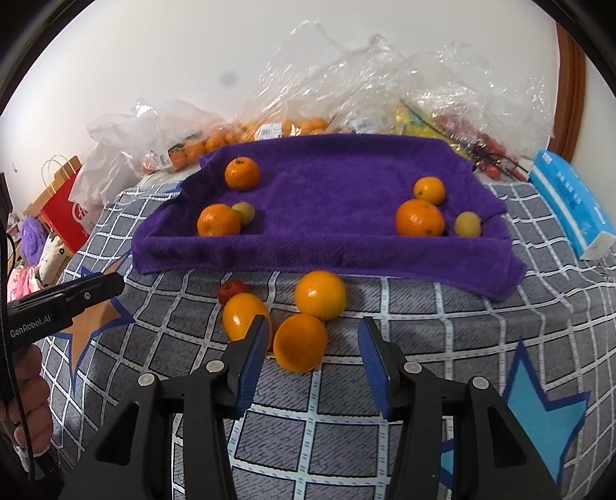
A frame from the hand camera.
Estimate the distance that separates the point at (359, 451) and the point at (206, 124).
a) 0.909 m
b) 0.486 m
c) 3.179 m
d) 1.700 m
b
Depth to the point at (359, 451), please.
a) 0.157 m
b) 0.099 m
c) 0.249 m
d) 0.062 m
b
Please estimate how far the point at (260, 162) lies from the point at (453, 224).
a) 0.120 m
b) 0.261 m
b
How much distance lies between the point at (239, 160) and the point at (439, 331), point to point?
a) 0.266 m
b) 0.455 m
a
